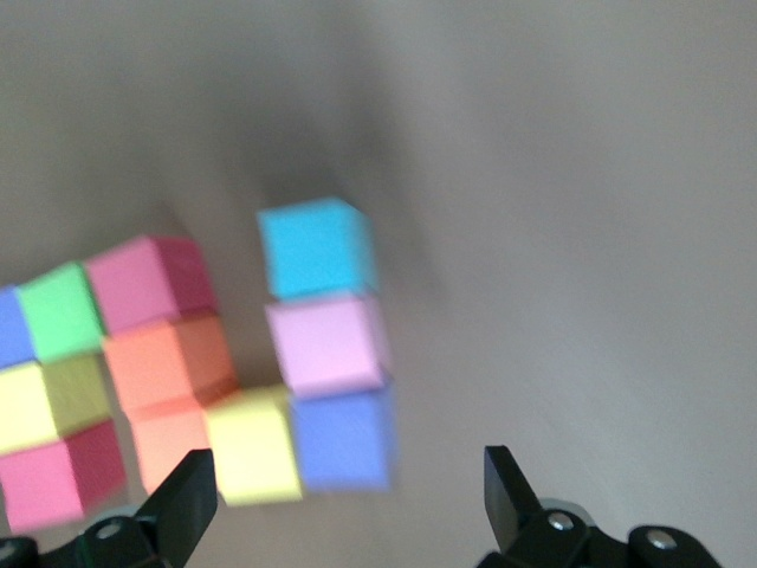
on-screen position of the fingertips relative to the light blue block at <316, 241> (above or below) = below
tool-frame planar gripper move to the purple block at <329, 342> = left by 21 mm and up by 8 mm
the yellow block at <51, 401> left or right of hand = left
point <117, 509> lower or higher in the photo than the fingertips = lower
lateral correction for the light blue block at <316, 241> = left
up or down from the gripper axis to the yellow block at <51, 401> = down
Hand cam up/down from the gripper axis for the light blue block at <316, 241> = up
